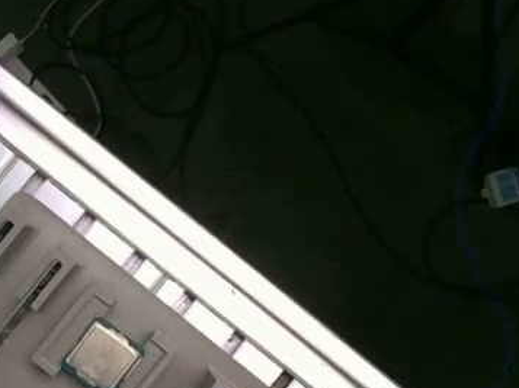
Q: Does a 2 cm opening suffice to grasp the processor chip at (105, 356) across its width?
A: no
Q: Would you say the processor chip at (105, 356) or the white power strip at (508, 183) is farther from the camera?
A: the white power strip
